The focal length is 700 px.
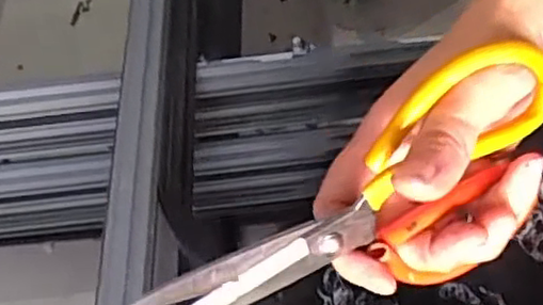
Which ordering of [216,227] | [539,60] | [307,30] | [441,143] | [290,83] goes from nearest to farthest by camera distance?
1. [441,143]
2. [539,60]
3. [290,83]
4. [216,227]
5. [307,30]

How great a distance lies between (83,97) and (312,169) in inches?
11.31

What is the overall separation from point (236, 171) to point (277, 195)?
6.7cm

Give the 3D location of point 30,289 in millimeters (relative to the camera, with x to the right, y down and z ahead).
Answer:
(-352, 202, 1066)

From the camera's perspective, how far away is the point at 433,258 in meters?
0.30

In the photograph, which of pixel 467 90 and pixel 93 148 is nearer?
pixel 467 90

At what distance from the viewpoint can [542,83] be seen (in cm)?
29.2

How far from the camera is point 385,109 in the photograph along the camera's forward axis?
0.970ft

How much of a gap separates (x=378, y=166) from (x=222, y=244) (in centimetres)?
75.9

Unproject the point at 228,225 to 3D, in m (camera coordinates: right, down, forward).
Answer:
(-0.060, 0.104, 1.004)

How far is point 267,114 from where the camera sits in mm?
872

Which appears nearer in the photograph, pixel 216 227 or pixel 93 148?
pixel 93 148

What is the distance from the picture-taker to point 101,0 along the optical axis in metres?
1.49

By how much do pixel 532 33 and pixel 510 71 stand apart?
34 mm

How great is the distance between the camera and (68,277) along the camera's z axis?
3.456 ft

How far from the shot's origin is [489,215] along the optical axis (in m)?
0.30

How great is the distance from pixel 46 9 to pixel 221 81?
777 mm

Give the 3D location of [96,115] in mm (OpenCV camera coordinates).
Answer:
(-215, -45, 892)

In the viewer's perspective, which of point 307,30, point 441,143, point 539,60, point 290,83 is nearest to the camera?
point 441,143

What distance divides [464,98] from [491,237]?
0.231 feet

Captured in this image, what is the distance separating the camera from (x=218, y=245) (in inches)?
39.55

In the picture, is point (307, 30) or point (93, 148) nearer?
point (93, 148)

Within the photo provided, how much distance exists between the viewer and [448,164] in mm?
242
